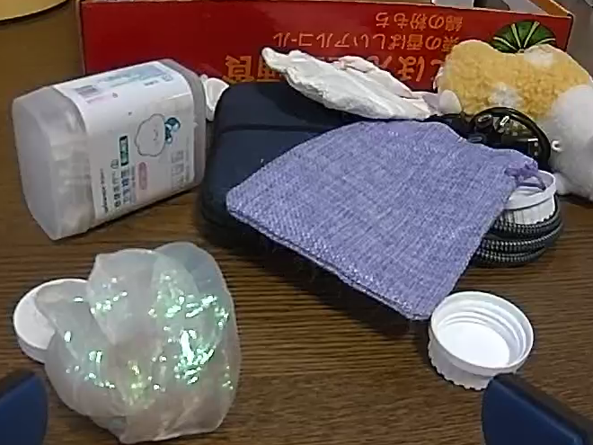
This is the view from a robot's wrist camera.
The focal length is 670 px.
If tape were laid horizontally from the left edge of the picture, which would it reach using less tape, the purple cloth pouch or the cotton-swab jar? The cotton-swab jar
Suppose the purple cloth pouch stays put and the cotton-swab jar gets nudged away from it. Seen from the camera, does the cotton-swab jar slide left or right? Left
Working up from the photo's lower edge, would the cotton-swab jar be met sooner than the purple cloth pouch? No
